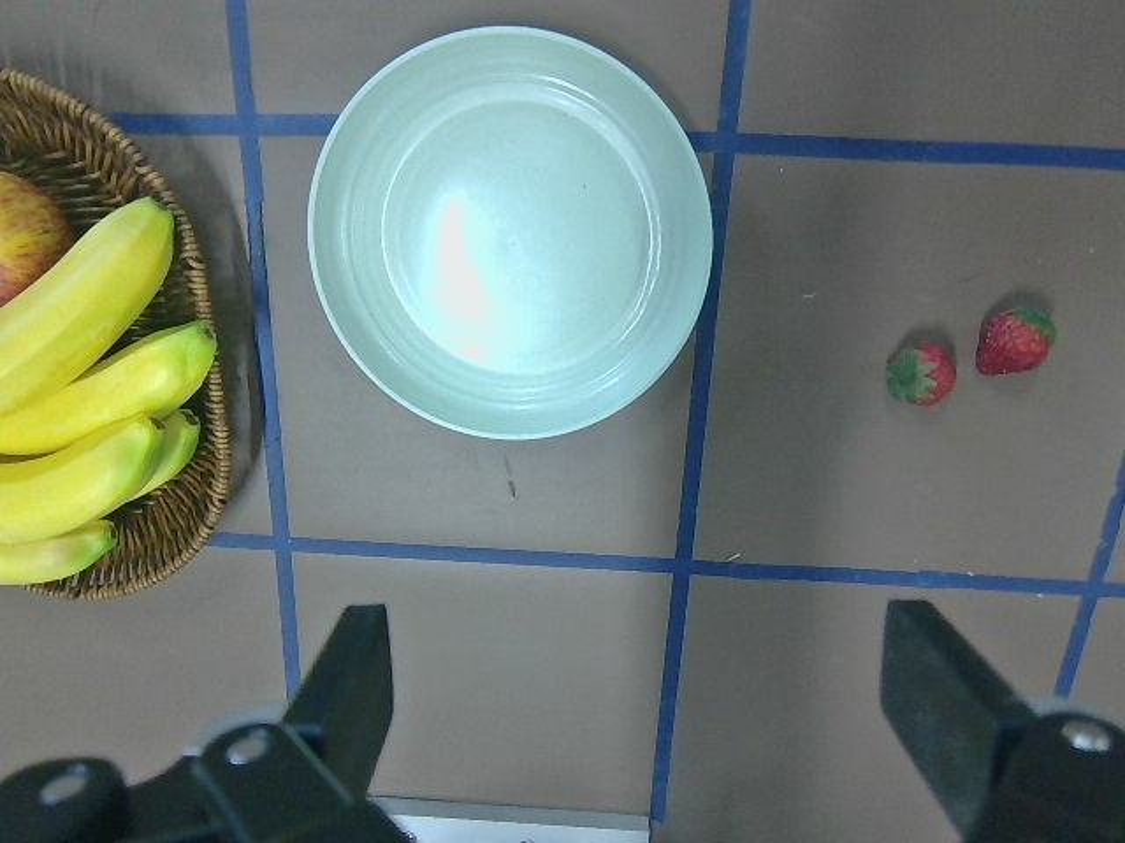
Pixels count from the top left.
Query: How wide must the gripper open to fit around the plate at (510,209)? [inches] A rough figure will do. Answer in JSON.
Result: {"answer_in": 8}
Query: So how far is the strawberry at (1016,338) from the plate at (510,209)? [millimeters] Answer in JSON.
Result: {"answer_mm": 256}
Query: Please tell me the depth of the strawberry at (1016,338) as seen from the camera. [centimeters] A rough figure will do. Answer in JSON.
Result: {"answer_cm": 40}
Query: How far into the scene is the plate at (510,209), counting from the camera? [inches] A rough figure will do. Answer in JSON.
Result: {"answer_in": 16}
